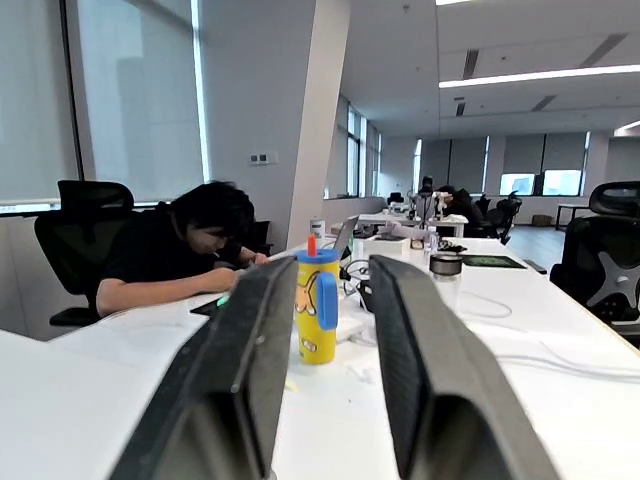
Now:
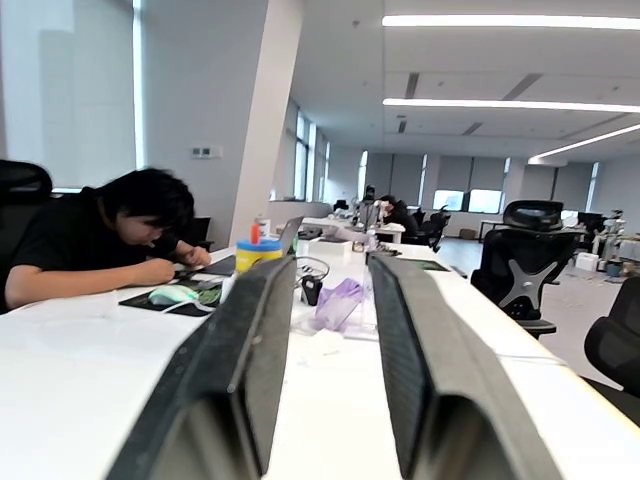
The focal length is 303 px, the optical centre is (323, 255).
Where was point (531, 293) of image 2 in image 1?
[627, 289]
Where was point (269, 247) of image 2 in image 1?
[325, 258]
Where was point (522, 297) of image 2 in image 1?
[616, 294]
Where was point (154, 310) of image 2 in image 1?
hidden
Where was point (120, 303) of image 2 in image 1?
[191, 311]
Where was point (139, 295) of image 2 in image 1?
[208, 303]
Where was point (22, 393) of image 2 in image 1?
[109, 403]
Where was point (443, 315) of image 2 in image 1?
on the gripper
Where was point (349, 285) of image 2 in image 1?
hidden
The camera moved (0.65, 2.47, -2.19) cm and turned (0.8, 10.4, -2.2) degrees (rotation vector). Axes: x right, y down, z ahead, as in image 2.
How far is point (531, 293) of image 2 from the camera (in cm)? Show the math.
Same point in image 1: (627, 289)
Lens distortion: small
Without the rotation = (627, 289) rotated by (-0.8, -10.4, 2.2) degrees = (532, 297)
Shift in y = 297 − 293 = 4 px, too small to triangulate
Estimated depth ≈ 151.2 cm
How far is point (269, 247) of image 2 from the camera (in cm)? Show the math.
Same point in image 1: (325, 258)
Lens distortion: small
Without the rotation = (325, 258) rotated by (-0.8, -10.4, 2.2) degrees = (269, 261)
Shift in y = 261 − 247 = 14 px
Pixels from centre = 261 − 255 = 6 px
Depth = (focal length × move down − pixels from centre × move ahead) / shift = (303 × 2.47 − 6 × (-2.19)) / 14 = (748.41 − (-13.14)) / 14 = 761.55 / 14 = 54.4 cm
